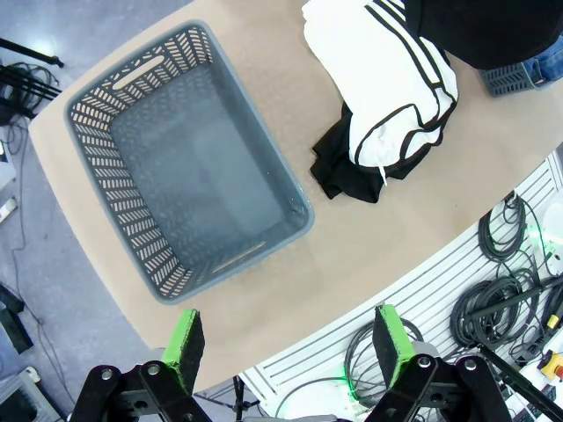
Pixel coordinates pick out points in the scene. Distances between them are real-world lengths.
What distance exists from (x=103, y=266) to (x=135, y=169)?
0.177 meters

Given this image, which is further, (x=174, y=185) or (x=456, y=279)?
(x=456, y=279)

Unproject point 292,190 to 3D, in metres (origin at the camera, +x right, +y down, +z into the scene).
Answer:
(0.017, -0.029, 0.398)

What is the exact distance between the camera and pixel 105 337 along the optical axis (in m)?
1.354

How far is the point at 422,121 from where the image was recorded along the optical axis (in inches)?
16.06

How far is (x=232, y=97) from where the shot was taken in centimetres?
46.3

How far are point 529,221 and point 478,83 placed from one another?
43.8 centimetres

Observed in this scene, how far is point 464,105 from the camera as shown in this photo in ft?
1.619

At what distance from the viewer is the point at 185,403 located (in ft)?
0.261

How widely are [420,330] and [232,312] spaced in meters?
0.468

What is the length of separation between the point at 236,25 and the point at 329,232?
1.224 ft

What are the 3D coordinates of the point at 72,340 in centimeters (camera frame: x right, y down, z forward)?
(-109.5, 67.5, 134.4)

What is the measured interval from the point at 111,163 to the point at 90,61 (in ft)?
4.132

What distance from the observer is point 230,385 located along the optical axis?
1.355 meters

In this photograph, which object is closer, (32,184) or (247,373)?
(247,373)

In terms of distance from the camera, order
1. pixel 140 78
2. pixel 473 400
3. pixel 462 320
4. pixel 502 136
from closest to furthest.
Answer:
pixel 473 400, pixel 140 78, pixel 502 136, pixel 462 320

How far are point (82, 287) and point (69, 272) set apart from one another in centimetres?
10.1

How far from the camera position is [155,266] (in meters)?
0.401

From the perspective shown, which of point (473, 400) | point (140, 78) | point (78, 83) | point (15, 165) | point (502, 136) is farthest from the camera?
point (15, 165)

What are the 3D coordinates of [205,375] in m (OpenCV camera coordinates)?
(-0.132, 0.292, 0.511)

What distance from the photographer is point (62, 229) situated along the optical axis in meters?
1.297

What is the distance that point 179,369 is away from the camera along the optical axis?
101 mm

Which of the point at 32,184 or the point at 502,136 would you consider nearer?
the point at 502,136
